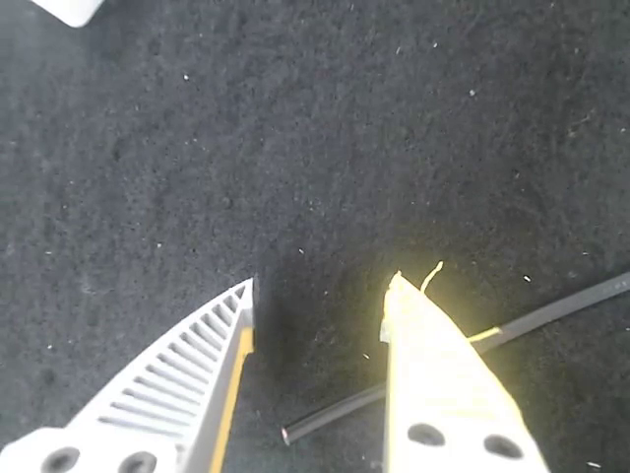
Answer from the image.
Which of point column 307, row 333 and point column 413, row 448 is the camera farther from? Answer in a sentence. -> It's point column 307, row 333.
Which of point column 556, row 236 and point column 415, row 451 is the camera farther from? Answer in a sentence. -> It's point column 556, row 236.
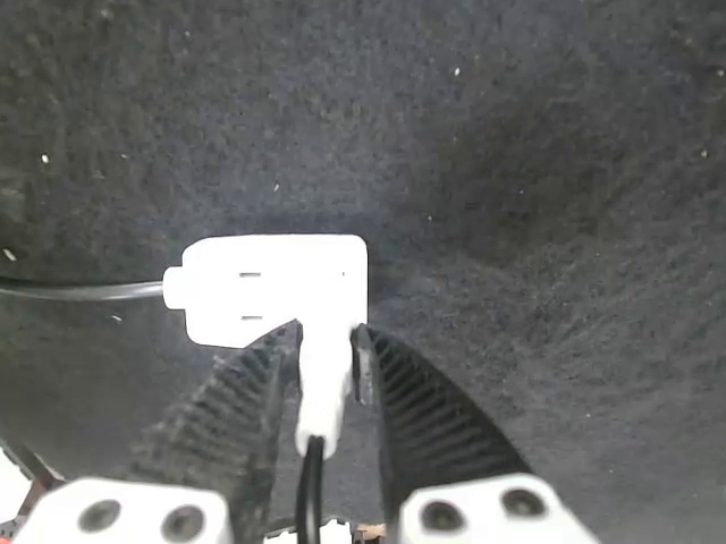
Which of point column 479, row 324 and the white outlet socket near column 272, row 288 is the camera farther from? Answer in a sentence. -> It's point column 479, row 324.
